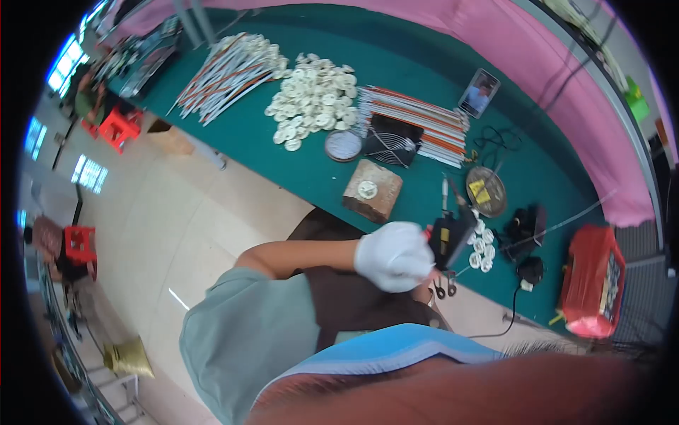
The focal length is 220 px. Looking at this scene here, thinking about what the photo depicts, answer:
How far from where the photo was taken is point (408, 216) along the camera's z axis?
0.522 meters

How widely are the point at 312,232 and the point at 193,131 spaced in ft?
1.685

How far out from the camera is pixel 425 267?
248 mm

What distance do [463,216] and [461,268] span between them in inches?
10.23

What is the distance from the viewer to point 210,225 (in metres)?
1.123

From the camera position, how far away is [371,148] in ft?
1.645

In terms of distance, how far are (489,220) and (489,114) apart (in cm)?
37.4

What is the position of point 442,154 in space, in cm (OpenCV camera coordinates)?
(24.1, -16.8, 52.8)

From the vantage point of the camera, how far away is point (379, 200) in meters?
0.448

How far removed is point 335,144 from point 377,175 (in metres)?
0.140

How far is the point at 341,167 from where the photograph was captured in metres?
0.512

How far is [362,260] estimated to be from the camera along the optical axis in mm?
299

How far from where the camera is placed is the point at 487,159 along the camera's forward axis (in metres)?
0.543

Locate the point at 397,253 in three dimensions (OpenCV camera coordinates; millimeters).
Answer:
(56, 43, 258)

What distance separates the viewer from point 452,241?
0.297m

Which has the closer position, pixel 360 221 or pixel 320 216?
pixel 360 221

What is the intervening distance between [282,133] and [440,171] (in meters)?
0.417

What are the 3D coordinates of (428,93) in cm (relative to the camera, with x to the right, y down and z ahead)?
(29.6, -47.9, 70.5)

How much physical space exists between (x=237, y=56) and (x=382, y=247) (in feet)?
2.546
